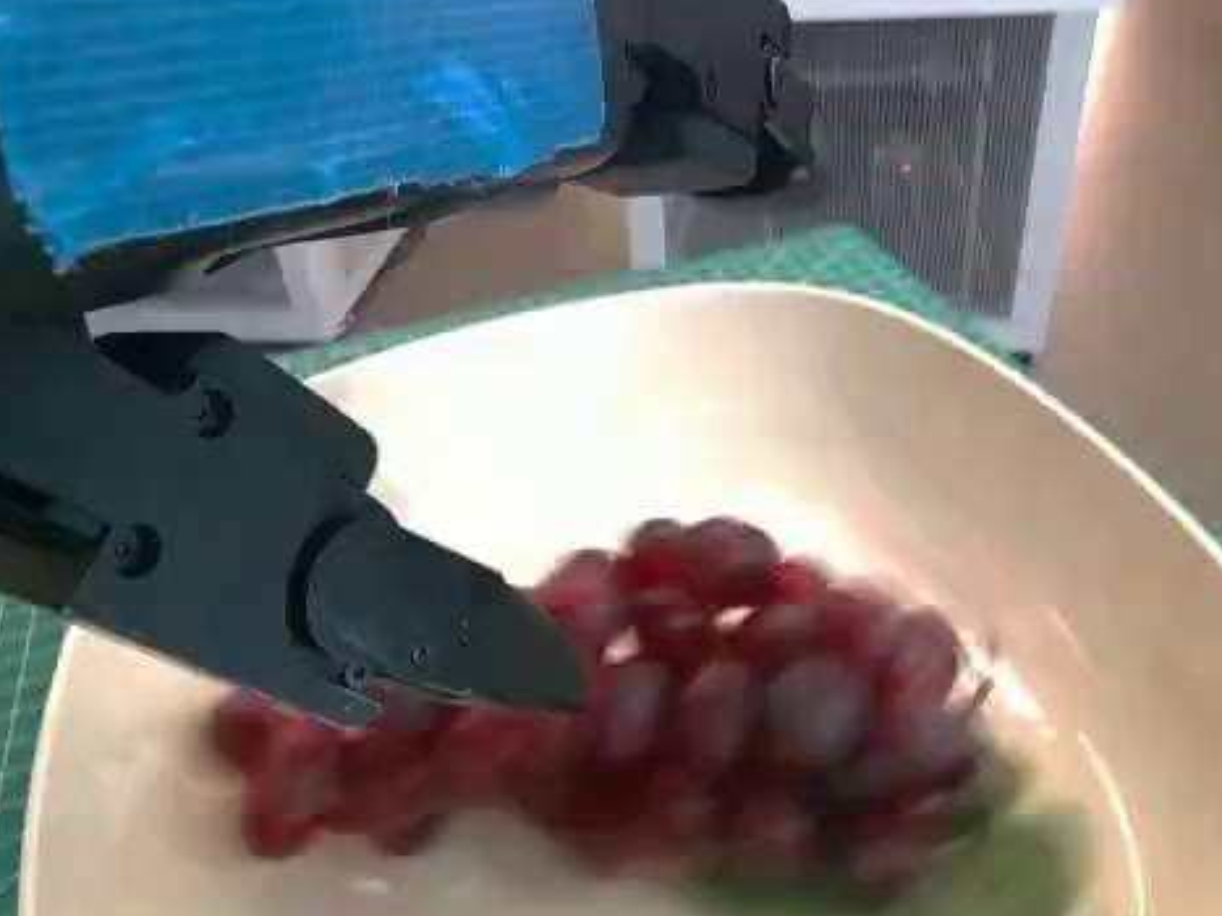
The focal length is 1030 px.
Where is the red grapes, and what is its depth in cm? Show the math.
Location: (668, 734)
Opposite edges: (605, 868), (625, 541)
Size in the image = √((625 - 605)² + (868 - 541)²) = 328 px
Physical size ≈ 6.5 cm
Distance from the camera = focal length × physical size / size in the image = 1030 × 6.5 / 328 = 20.4 cm
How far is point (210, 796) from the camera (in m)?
0.208
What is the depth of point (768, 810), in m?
0.191
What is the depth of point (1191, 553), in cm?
21.1
